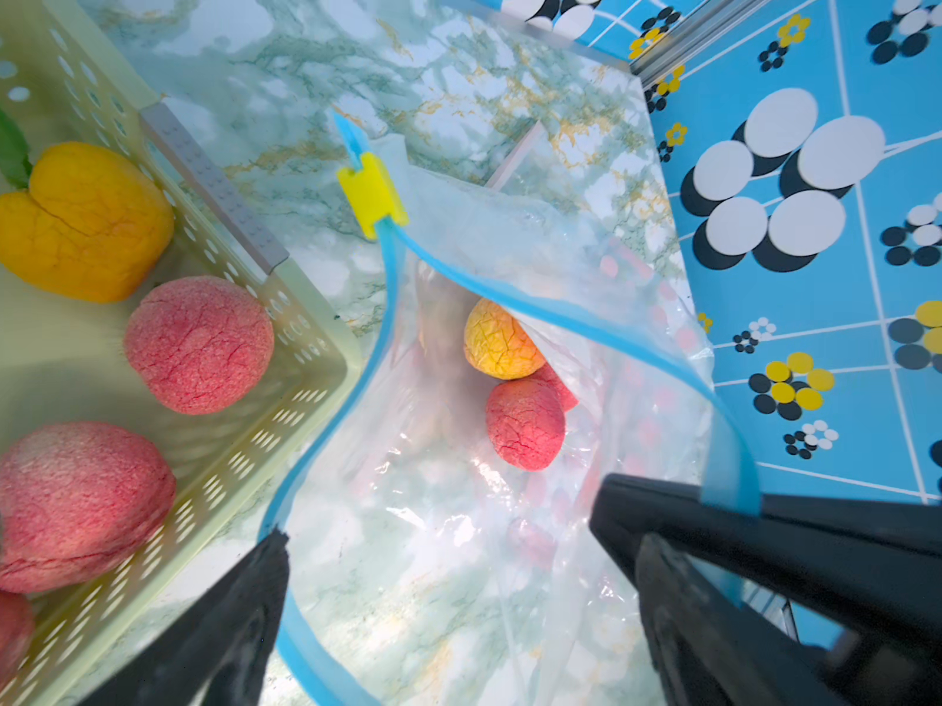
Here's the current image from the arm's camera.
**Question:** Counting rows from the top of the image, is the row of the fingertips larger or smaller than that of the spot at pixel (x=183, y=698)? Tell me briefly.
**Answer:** The row number is smaller for the fingertips.

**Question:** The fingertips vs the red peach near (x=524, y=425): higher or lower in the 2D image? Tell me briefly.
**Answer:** The fingertips are lower in the 2D image.

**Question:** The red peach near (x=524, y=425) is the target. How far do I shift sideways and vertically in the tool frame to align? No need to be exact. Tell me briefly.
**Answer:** The gripper should go 5 cm right and 9 cm down.

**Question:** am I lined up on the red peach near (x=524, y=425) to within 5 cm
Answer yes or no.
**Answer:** no

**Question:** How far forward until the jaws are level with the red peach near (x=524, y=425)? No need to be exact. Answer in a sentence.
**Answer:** The remaining forward travel before the fingers are even with the red peach near (x=524, y=425) is 16 cm.

